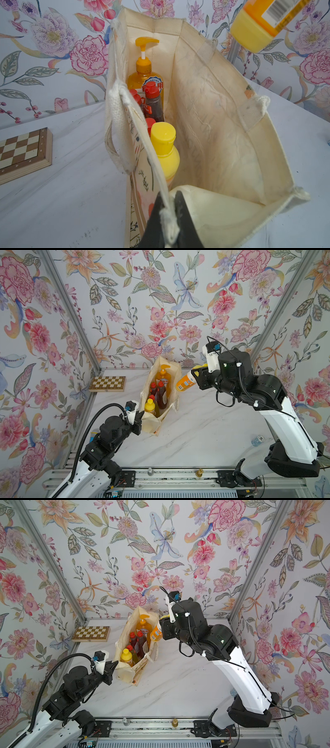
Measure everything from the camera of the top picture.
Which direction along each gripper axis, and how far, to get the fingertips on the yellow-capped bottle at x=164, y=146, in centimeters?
0.6 to the left; 0.0 up; 5.6 forward
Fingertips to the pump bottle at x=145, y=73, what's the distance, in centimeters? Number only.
27.3
